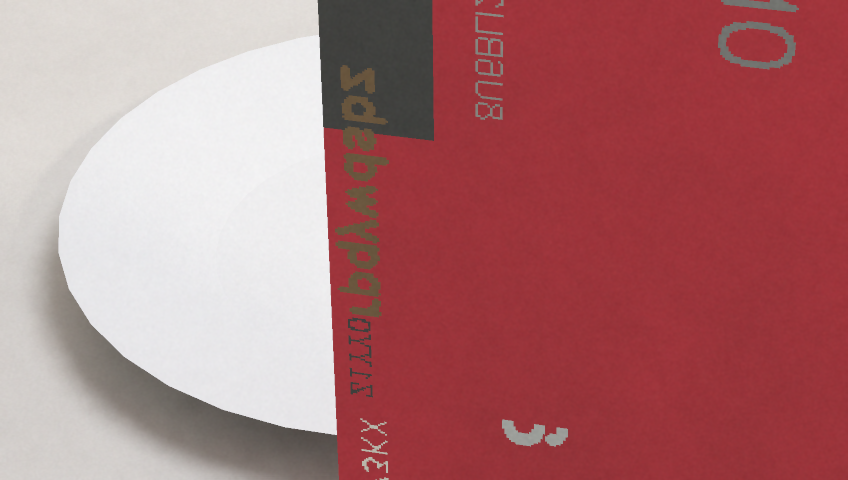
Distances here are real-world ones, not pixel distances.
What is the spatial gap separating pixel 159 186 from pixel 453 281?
0.950 ft

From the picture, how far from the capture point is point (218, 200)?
0.664m

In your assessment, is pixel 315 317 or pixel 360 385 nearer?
pixel 360 385

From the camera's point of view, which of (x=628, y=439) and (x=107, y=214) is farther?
(x=107, y=214)

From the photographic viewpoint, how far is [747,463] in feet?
1.278

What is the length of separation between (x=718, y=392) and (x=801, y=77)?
0.201 feet

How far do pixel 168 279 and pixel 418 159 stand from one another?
26.8 centimetres

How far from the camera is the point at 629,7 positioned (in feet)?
1.132

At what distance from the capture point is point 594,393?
38.8cm

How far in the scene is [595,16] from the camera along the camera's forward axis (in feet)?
1.139

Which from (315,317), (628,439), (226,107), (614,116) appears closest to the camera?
(614,116)

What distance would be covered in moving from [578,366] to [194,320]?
242 millimetres

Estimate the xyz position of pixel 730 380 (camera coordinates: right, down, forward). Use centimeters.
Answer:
(4.9, 2.2, 38.0)

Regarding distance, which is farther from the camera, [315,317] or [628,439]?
[315,317]

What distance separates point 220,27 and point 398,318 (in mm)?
376

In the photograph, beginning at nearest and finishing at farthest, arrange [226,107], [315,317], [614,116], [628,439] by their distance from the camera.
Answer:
[614,116]
[628,439]
[315,317]
[226,107]

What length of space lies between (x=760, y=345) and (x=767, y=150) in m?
0.037

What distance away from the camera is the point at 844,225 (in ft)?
1.175

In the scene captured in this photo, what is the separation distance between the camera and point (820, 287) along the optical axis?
0.366 meters

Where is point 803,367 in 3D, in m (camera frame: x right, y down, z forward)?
(0.060, 0.020, 0.375)

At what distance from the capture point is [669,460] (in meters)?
0.393

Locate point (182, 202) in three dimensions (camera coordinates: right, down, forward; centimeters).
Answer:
(-6.7, -1.0, 65.8)

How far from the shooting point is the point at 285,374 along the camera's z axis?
0.595m
